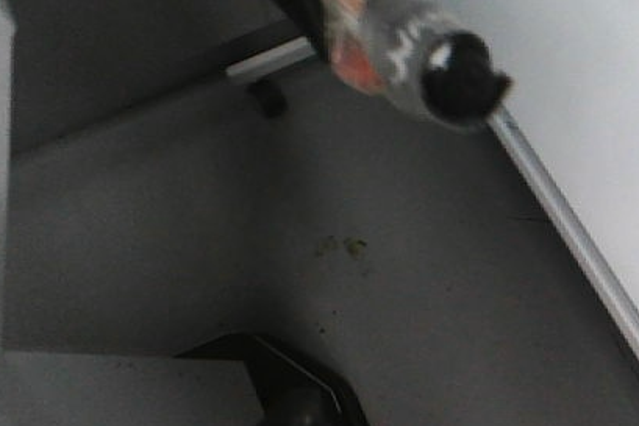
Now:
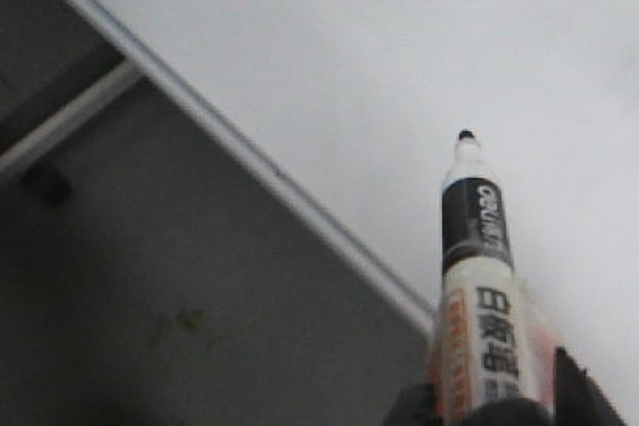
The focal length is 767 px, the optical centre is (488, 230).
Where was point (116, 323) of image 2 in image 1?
[292, 229]
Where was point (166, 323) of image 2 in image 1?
[333, 242]
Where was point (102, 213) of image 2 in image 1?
[307, 129]
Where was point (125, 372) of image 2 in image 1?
[288, 273]
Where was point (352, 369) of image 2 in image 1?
[482, 333]
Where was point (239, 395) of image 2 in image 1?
[377, 325]
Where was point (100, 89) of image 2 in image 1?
hidden
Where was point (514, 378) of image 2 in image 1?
moved
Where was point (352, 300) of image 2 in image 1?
[499, 271]
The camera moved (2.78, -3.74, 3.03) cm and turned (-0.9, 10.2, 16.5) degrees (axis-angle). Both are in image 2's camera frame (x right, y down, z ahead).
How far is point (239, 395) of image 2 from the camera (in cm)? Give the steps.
Match in image 1: (377, 325)
Lens distortion: small
With the camera's turn undone = (377, 325) rotated by (0.9, -10.2, -16.5) degrees = (266, 365)
Disparity in y = 365 − 395 = -30 px
Pixels from centre = 365 − 230 = 135 px
Depth = (focal length × move down − pixels from centre × move ahead) ÷ disparity = (767 × (-3.74) − 135 × 3.03) ÷ (-30) = (-2868.58 − 409.05) ÷ (-30) = -3277.63 ÷ (-30) = 109.3 cm
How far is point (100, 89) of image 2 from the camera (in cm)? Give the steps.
Match in image 1: hidden, so can't triangulate
Depth by eye ≈ 117.3 cm
